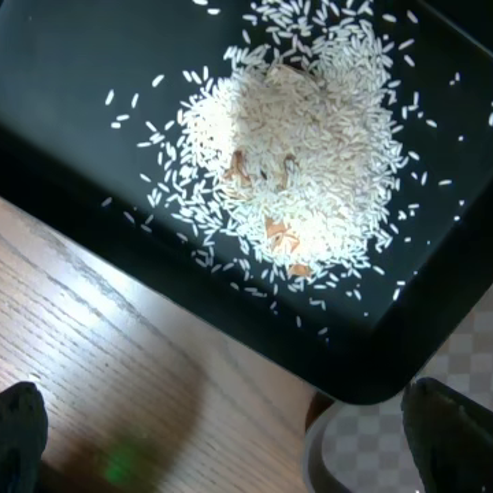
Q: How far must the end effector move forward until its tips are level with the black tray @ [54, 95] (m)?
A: 0.158 meters
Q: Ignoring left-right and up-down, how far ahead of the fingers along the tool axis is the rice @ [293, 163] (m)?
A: 0.144 meters
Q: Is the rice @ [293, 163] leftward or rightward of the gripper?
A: right
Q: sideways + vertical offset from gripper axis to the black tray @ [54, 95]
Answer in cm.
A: 8.2 centimeters left, 4.3 centimeters up
